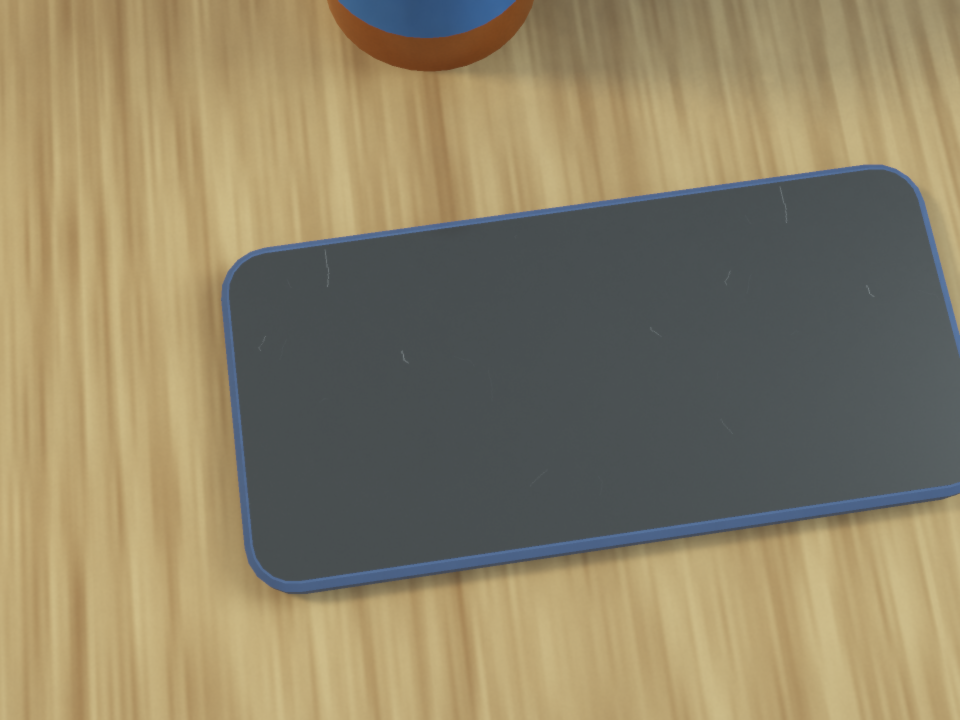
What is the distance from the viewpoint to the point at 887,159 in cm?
28.0

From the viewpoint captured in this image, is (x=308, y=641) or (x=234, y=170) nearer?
(x=308, y=641)

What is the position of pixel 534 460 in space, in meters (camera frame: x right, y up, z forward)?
(0.011, -0.021, 0.253)

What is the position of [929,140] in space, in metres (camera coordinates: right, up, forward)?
(0.102, 0.050, 0.282)

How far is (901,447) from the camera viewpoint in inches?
9.99

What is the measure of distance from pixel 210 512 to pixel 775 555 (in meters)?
0.118

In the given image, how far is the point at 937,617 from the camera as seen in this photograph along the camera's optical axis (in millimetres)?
252

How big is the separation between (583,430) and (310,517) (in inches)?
2.31

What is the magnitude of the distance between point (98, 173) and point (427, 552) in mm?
116

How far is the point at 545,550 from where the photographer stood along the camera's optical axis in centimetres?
24.9

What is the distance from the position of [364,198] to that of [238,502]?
73 mm

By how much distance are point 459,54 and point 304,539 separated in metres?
0.115

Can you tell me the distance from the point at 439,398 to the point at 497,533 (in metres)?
0.031

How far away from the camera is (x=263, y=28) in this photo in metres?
0.290

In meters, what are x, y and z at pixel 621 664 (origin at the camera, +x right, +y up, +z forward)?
(0.029, -0.062, 0.250)

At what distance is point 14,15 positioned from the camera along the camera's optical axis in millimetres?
291

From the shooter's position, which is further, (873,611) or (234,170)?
(234,170)

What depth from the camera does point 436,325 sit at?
0.858 feet

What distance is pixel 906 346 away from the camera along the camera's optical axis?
0.260 m

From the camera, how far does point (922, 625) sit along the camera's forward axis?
252 mm

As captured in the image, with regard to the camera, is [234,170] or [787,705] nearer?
[787,705]
